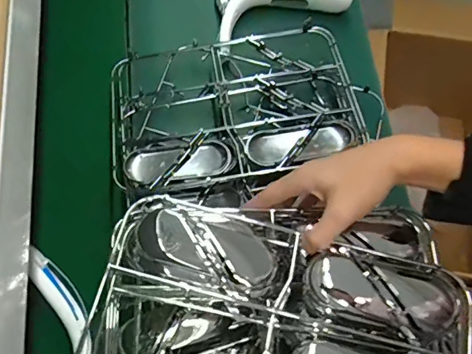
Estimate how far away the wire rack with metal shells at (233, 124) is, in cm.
66.0
